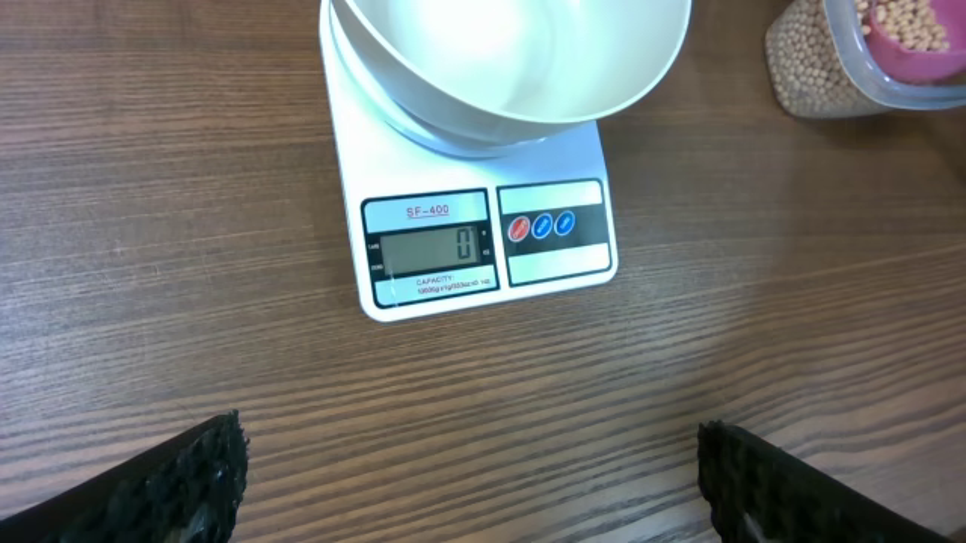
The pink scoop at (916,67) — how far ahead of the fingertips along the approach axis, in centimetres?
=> Around 26.6 centimetres to go.
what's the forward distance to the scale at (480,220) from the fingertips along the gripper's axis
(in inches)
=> Still 7.0 inches.
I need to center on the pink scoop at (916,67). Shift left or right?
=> Right, judging by the image.
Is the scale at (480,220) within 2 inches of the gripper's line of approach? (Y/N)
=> Y
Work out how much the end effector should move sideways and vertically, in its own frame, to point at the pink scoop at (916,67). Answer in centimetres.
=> The gripper should go 27.6 centimetres right and 5.4 centimetres up.
